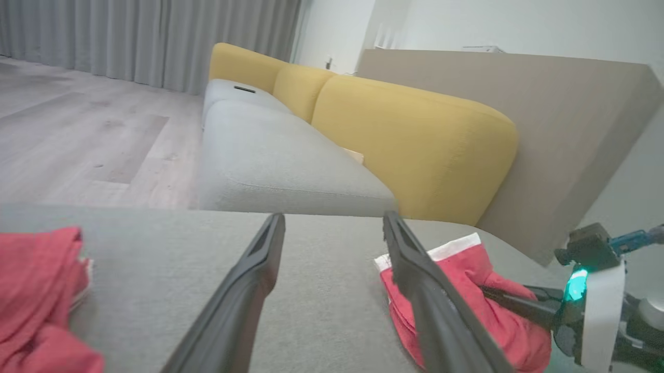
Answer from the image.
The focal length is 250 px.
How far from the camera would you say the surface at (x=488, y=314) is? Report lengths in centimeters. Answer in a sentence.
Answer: I'd say 25.1 cm.
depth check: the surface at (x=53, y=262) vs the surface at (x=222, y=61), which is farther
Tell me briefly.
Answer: The surface at (x=222, y=61), by depth.
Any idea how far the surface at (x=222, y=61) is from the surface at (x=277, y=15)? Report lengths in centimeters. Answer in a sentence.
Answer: The distance is about 126.1 cm.
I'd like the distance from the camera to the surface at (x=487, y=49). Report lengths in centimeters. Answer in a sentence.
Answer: The surface at (x=487, y=49) sits about 101.5 cm away.
